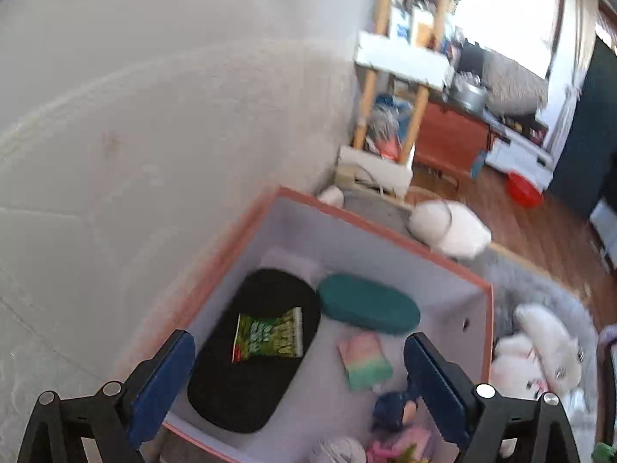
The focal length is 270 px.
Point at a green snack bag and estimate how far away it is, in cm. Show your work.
Position in the image: (258, 336)
Opposite edges: (234, 337), (301, 332)
Apparent size = √((301 - 234)² + (337 - 332)²) = 67 px
Physical size ≈ 8.1 cm
Depth = focal length · physical size / apparent size = 270 · 8.1 / 67 = 32.6 cm
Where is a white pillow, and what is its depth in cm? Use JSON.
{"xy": [468, 236], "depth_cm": 42.5}
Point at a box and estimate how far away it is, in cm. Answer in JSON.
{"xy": [304, 236], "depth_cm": 37.9}
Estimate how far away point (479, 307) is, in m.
0.306
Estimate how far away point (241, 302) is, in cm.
33.3
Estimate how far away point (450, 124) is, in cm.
111.8
